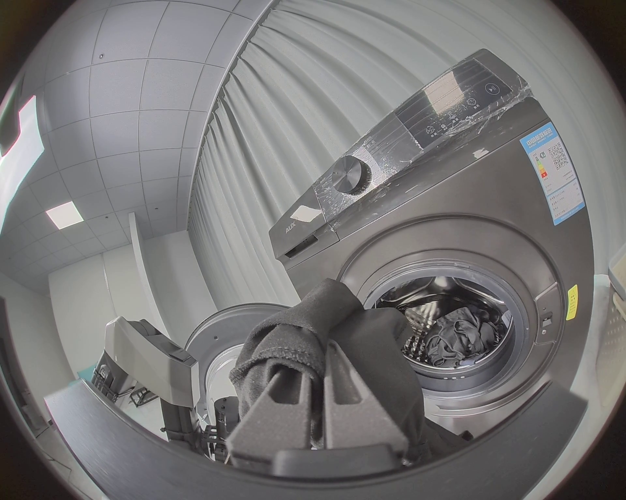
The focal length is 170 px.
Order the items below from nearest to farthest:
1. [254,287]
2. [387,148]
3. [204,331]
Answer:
1. [387,148]
2. [204,331]
3. [254,287]

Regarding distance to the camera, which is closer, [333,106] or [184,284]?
[333,106]

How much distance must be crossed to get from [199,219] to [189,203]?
27.25 inches

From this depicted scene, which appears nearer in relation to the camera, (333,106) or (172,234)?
(333,106)

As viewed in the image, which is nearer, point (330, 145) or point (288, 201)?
point (330, 145)

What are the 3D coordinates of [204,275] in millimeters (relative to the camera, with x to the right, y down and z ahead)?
(-2475, 582, 3397)

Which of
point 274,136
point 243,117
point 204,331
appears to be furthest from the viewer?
point 243,117

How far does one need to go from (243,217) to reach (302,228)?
1.36 m

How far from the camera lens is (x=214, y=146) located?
170.2 centimetres

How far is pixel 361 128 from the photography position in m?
0.72

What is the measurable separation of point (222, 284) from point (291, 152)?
2410mm

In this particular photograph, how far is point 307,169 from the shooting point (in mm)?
969

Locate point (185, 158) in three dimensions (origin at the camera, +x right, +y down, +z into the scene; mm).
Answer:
(-1950, -1384, 1982)

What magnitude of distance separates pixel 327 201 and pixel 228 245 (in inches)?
76.97

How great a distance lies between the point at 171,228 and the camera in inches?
128.21

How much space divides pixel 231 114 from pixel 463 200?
2.08 metres

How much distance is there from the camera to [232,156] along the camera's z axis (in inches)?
56.81

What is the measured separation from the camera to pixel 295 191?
1.03 metres

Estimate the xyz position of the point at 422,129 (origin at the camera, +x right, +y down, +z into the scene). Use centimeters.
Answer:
(13.9, -15.4, 16.6)

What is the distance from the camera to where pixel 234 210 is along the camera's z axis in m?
1.61

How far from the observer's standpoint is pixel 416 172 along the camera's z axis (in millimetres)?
191

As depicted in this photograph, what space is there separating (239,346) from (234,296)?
225.1 centimetres

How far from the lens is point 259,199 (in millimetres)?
1272
